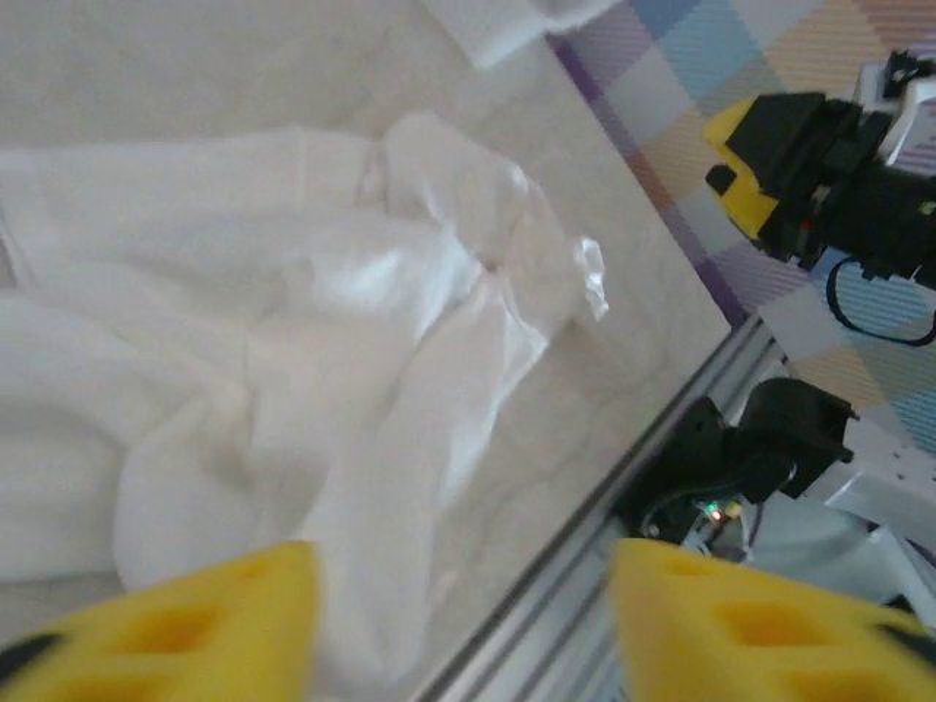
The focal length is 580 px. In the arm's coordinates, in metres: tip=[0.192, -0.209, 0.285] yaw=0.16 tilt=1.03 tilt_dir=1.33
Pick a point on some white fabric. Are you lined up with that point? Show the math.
White fabric: at (268, 337)
Spot straight below the gripper: (180, 615)
Offset right in the image ≈ 0.020 m
Offset up in the image ≈ 0.164 m
Image right, in the arm's axes = (cos(yaw), sin(yaw)) = (cos(0.16), sin(0.16)) = (0.987, 0.159)
Image up, in the arm's axes = (-sin(yaw), cos(yaw)) = (-0.159, 0.987)
Move = offset right × image right + offset up × image up = 0.020 × (0.987, 0.159) + 0.164 × (-0.159, 0.987) = (-0.006, 0.165) m
Target = tip + move = (0.192, -0.209) + (-0.006, 0.165) = (0.186, -0.044) m
Distance to move = √((-0.006)² + 0.165²) = 0.165 m
Lined up (within 0.02 m)? 0.165 ≥ 0.02, so no
